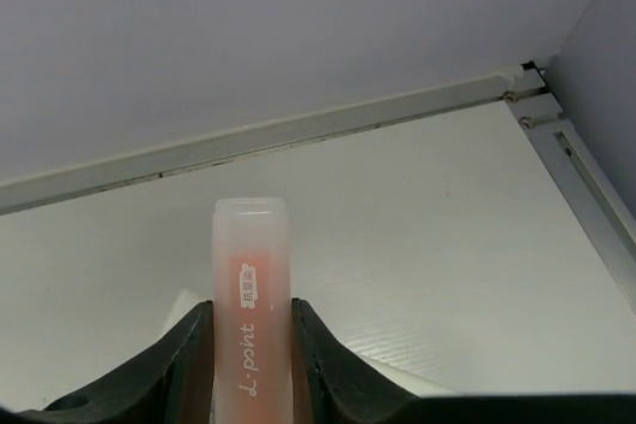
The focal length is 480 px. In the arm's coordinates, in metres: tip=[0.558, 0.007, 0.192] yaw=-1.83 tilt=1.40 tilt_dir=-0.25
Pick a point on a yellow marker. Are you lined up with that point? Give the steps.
Yellow marker: at (249, 357)
Spot straight below the gripper: (253, 313)
Gap right in the picture ≈ 0.000 m
Gap up in the picture ≈ -0.016 m
Picture right, in the arm's axes = (cos(yaw), sin(yaw)) = (cos(-1.83), sin(-1.83)) = (-0.256, -0.967)
Picture up, in the arm's axes = (-sin(yaw), cos(yaw)) = (0.967, -0.256)
Move = gap right × picture right + gap up × picture up = 0.000 × (-0.256, -0.967) + (-0.016) × (0.967, -0.256) = (-0.015, 0.004) m
Target = tip + move = (0.558, 0.007) + (-0.015, 0.004) = (0.543, 0.011) m
Distance to move = √((-0.015)² + 0.004²) = 0.016 m
Lined up (within 0.02 m)? 0.016 < 0.02, so yes
